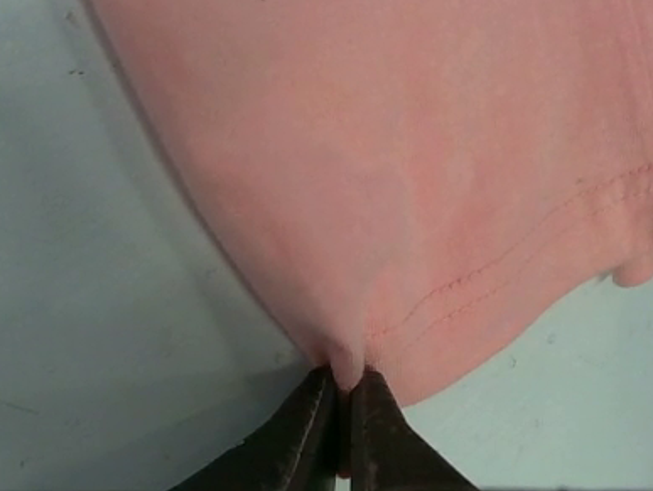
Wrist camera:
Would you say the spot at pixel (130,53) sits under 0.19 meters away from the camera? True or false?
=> True.
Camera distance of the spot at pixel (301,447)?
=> 0.100 meters.
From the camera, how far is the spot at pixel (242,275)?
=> 0.132 meters.
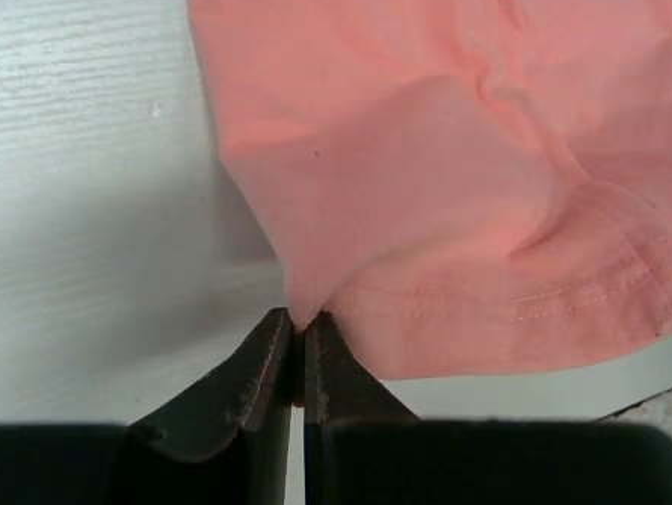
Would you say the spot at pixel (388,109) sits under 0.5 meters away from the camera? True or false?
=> True.
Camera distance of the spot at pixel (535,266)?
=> 0.195 meters.
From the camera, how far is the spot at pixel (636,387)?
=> 0.306 meters.
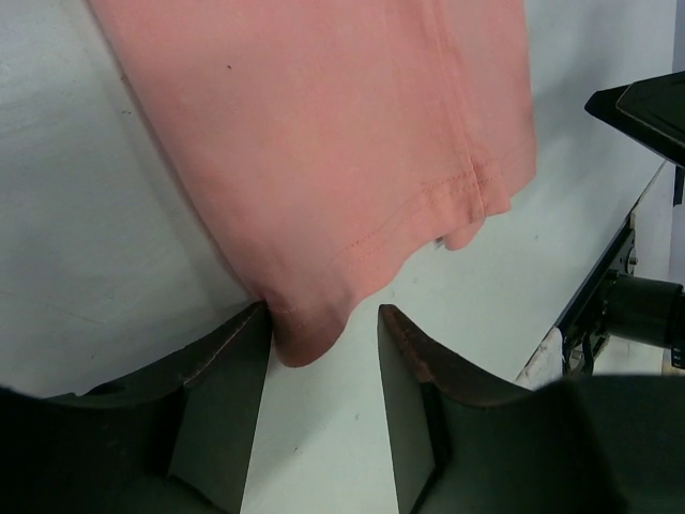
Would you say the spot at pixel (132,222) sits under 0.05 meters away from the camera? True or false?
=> False.
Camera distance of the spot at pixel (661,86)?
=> 0.190 meters.
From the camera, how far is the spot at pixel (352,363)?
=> 0.188 meters.
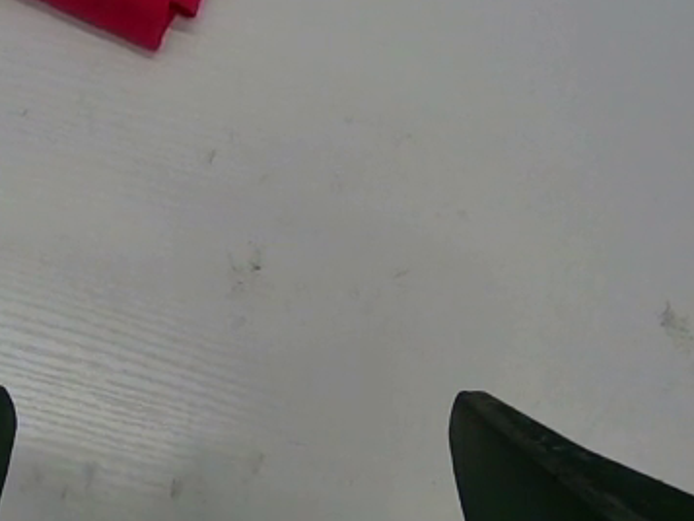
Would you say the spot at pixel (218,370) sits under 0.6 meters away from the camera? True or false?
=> True.
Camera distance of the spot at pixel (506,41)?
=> 0.352 meters.
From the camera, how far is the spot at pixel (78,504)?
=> 0.238 meters.
